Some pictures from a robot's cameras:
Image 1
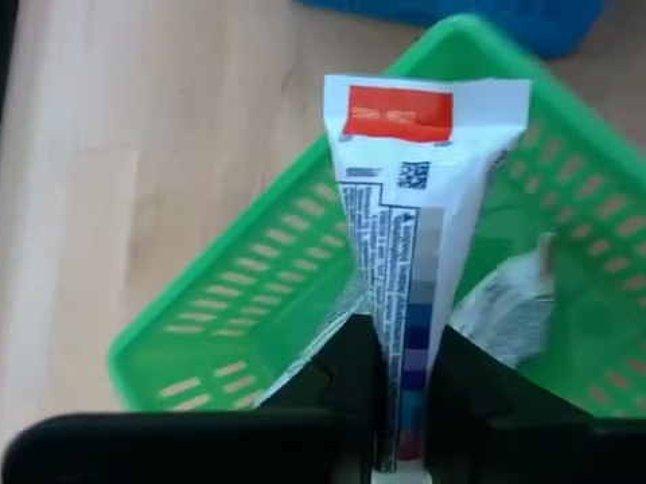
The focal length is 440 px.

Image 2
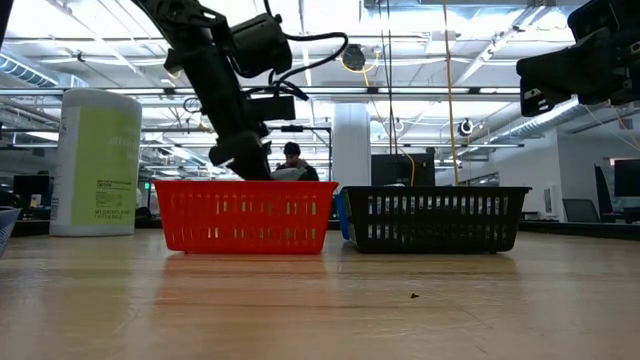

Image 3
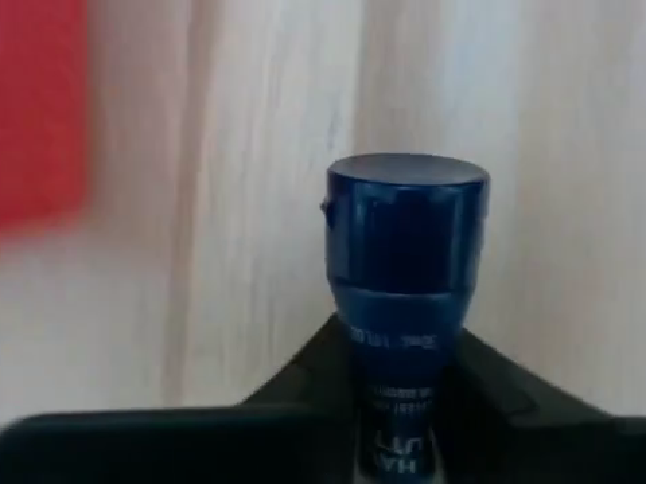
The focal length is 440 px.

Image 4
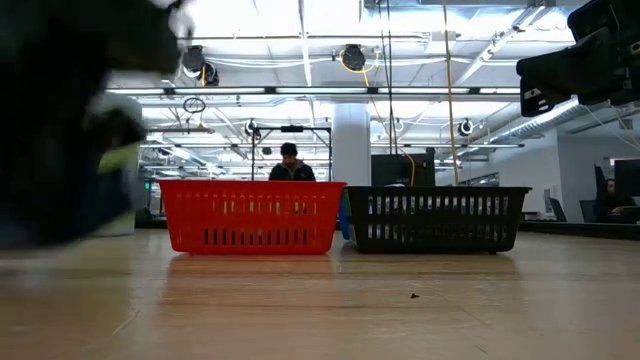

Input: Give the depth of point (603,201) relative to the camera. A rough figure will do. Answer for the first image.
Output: 11 cm
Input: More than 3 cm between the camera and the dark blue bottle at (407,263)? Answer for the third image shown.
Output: yes
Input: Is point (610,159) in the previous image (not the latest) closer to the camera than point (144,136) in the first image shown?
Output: yes
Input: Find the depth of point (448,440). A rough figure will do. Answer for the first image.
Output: 7 cm
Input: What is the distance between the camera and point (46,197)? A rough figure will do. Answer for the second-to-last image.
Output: 12 cm
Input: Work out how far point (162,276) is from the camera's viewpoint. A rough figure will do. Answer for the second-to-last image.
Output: 12 cm
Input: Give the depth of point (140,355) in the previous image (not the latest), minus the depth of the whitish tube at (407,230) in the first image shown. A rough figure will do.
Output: 5 cm
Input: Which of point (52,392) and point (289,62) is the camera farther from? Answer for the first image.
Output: point (52,392)
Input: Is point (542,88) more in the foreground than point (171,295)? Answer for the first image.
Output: yes
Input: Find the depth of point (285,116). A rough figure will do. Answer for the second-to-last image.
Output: 12 cm
